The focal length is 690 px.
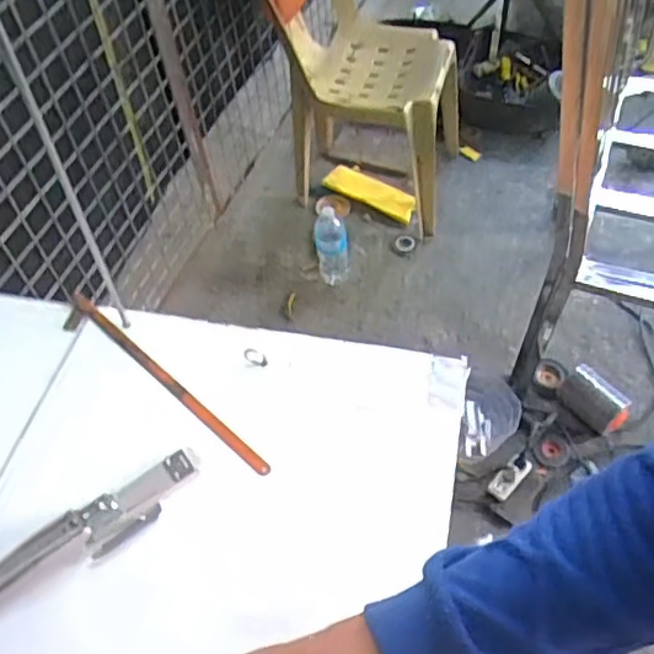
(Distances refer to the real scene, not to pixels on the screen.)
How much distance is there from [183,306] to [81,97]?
2.070 feet

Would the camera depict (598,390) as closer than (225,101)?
Yes

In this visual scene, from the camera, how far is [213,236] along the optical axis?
6.122ft

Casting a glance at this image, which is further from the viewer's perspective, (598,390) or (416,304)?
(416,304)

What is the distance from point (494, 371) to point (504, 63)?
1115mm

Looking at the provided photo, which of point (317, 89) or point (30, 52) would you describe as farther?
point (317, 89)

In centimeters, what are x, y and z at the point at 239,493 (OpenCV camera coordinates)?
(-7.7, 14.7, 62.6)

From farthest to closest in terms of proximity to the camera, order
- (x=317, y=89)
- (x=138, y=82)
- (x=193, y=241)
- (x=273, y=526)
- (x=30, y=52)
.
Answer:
(x=193, y=241), (x=317, y=89), (x=138, y=82), (x=30, y=52), (x=273, y=526)

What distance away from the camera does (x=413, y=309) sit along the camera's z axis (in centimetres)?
182.3

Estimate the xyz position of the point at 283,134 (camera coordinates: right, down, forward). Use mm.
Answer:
(-131, -582, 2078)

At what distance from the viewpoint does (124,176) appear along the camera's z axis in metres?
1.450

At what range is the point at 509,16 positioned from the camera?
2.259m

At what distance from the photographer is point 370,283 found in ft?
6.115

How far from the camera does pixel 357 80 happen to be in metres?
1.757

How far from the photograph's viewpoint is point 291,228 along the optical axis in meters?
2.099

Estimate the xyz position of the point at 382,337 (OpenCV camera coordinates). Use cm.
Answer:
(14.5, 2.6, 178.0)

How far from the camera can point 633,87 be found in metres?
1.525

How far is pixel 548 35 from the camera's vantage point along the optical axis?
87.24 inches

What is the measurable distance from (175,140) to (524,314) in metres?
0.954

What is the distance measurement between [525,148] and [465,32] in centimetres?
43.3

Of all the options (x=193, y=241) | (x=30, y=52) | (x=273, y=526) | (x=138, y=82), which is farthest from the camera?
(x=193, y=241)

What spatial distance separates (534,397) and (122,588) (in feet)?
4.035

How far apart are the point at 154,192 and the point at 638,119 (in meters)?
1.172
